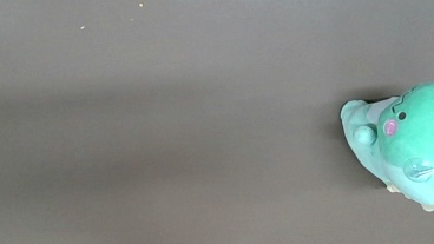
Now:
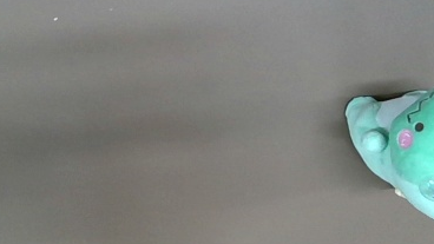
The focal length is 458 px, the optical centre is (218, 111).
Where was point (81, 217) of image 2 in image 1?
[97, 211]
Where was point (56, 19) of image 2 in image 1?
[82, 28]
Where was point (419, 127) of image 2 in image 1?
[402, 116]
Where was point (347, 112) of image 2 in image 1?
[342, 114]
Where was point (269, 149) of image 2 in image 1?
[271, 148]
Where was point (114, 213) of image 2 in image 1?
[128, 208]
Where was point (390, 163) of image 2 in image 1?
[379, 153]
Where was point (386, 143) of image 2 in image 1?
[375, 136]
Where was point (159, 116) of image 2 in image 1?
[172, 116]
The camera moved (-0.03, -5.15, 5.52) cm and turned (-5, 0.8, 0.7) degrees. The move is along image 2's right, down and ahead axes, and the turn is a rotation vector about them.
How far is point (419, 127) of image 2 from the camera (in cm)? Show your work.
Match in image 1: (402, 116)
Lens distortion: small
Without the rotation = (402, 116) rotated by (5, -0.8, -0.7) degrees = (395, 74)
Disparity in y = 74 − 127 = -53 px
Pixels from centre = 74 − 111 = -37 px
Depth = (focal length × move down − pixels from centre × move ahead) ÷ disparity = (458 × (-5.15) − (-37) × 5.52) ÷ (-53) = (-2358.7 − (-204.24)) ÷ (-53) = -2154.46 ÷ (-53) = 40.7 cm
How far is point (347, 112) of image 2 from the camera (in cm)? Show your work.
Match in image 1: (342, 114)
Lens distortion: small
Without the rotation = (342, 114) rotated by (5, -0.8, -0.7) degrees = (335, 73)
Disparity in y = 73 − 112 = -39 px
Pixels from centre = 73 − 111 = -38 px
Depth = (focal length × move down − pixels from centre × move ahead) ÷ disparity = (458 × (-5.15) − (-38) × 5.52) ÷ (-39) = (-2358.7 − (-209.76)) ÷ (-39) = -2148.94 ÷ (-39) = 55.1 cm
